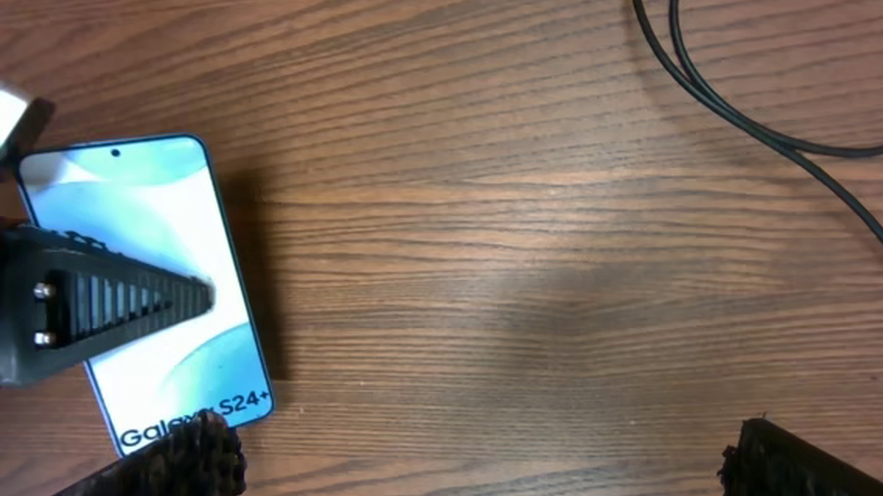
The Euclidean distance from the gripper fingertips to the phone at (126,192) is 23 centimeters.
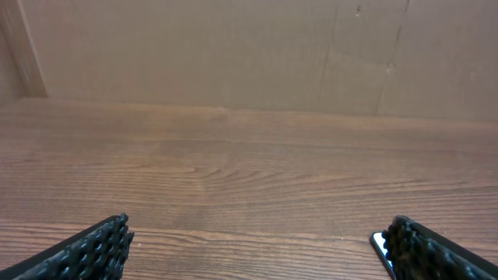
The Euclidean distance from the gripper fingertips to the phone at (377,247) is 26 centimeters.
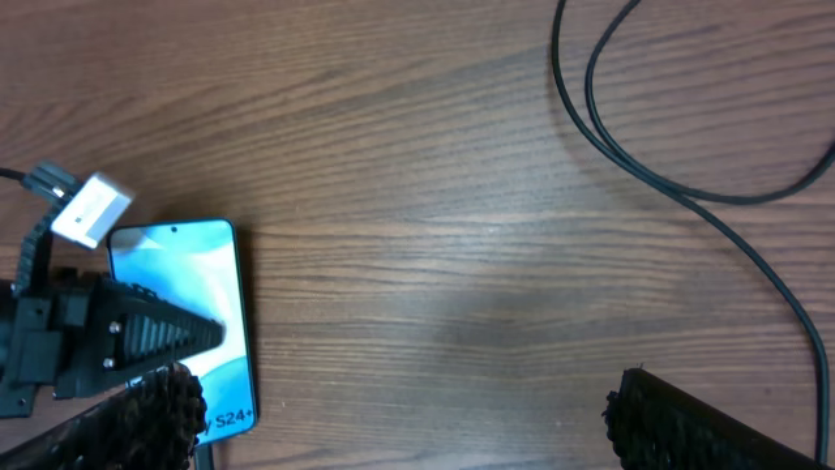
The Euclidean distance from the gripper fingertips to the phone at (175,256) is 25 centimeters.
